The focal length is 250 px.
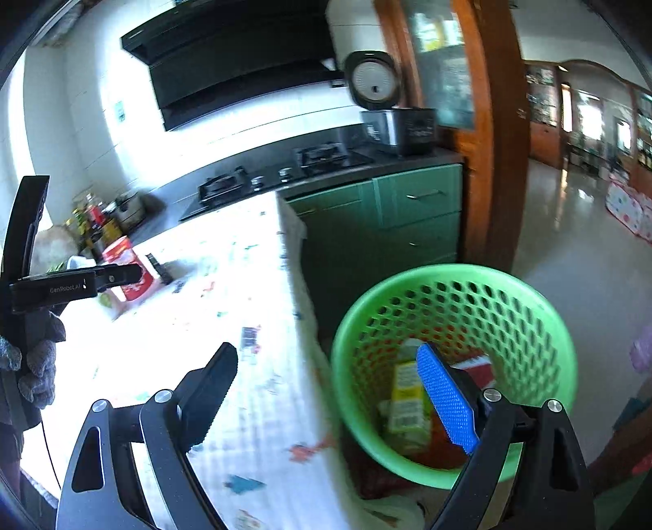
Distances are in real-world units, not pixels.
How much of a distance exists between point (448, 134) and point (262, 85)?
87.1 centimetres

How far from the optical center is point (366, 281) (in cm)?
104.4

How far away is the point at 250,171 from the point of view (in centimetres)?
114.7

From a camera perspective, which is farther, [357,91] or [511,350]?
[357,91]

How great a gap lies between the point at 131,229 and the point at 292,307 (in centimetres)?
118.5

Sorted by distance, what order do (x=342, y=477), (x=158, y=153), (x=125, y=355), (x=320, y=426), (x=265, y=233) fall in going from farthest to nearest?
(x=158, y=153) → (x=265, y=233) → (x=125, y=355) → (x=320, y=426) → (x=342, y=477)

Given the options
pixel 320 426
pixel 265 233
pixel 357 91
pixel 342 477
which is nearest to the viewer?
pixel 342 477

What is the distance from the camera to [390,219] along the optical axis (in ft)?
2.942

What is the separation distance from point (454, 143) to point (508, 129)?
26.4 cm

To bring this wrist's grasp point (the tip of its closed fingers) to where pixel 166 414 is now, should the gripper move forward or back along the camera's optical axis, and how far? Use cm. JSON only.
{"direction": "back", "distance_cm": 7.1}

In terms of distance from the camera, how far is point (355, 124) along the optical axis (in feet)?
3.713

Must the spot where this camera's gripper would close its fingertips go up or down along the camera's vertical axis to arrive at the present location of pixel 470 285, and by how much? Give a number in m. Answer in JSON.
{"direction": "up", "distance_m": 0.026}

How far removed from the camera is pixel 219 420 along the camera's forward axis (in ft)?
0.600

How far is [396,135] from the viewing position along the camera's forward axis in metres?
0.778

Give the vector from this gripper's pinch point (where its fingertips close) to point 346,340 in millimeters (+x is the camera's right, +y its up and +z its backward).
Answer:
(21, -28, -124)

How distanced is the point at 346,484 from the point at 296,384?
3.86 inches

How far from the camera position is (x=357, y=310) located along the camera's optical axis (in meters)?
0.281

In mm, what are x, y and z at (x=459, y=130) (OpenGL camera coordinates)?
(547, 599, -783)

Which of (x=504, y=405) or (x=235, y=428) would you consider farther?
(x=235, y=428)

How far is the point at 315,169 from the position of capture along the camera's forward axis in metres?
0.873

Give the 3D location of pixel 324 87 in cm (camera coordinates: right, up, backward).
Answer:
(0.0, 94.9, -99.2)

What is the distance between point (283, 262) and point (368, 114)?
82.7cm

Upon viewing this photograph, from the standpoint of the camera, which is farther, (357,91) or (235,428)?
(357,91)

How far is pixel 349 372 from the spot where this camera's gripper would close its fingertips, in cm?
11.5

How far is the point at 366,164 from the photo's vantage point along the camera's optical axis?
32.57 inches

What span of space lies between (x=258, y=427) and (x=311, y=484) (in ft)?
0.217

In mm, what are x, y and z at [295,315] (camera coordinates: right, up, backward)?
(-32, -42, -275)
